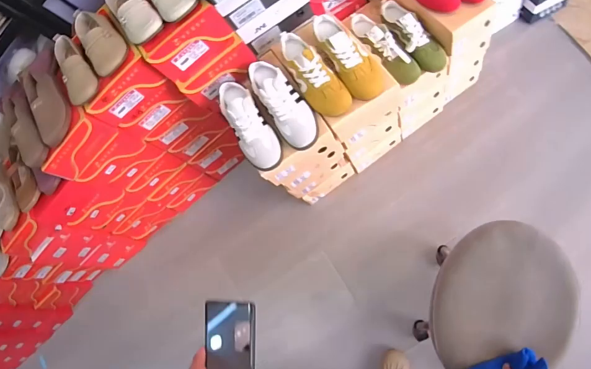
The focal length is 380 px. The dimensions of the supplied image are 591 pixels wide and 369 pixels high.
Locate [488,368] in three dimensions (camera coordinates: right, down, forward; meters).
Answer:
(0.362, 0.302, 0.564)

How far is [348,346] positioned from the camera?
1064mm

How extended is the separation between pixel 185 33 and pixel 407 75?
53.2 cm

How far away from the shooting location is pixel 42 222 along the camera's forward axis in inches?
36.12

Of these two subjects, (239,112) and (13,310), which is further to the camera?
(13,310)

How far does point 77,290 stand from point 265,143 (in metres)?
1.080

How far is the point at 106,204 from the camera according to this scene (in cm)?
105.0

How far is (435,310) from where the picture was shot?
0.640 meters

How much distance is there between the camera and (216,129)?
1150 mm

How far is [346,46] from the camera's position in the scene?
0.802 meters

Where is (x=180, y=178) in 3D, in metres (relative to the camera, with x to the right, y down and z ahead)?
(-0.370, -0.025, 1.202)

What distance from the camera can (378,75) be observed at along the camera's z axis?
2.662 feet

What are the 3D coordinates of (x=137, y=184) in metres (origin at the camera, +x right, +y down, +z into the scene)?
(-0.475, -0.011, 1.086)

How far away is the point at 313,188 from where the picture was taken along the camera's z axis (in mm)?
1138

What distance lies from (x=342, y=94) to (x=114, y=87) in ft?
1.630

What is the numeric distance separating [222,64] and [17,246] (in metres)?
0.818

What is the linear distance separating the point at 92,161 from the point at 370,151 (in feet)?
2.582

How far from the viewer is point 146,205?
119.5 cm

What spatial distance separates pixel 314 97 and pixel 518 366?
67.5cm
